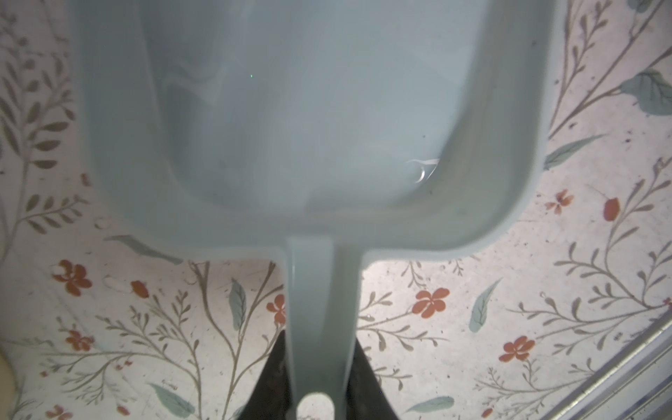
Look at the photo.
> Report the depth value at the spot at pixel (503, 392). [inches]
About 5.6 inches.
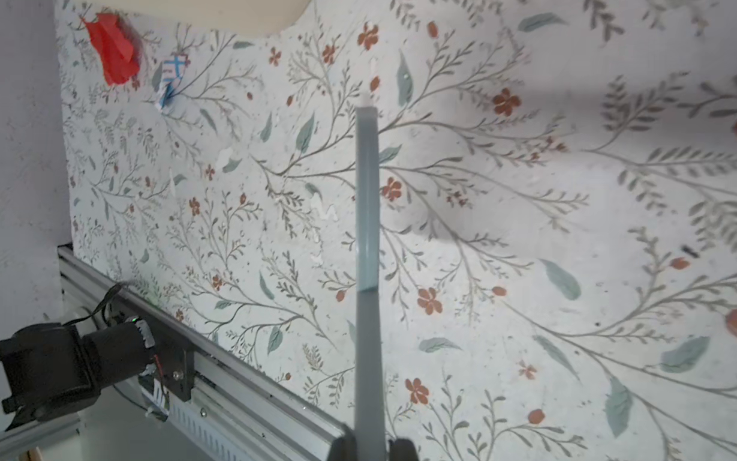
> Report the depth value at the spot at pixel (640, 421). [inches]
About 7.9 inches.
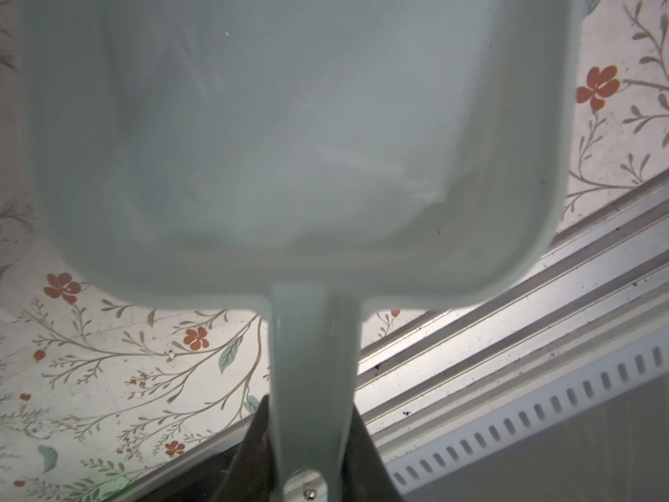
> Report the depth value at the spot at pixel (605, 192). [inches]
About 6.4 inches.
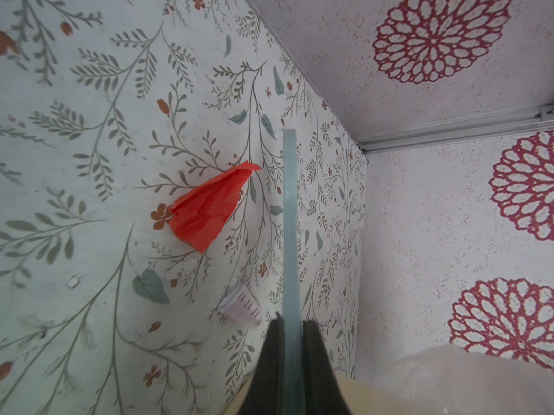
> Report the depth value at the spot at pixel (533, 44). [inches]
About 11.7 inches.
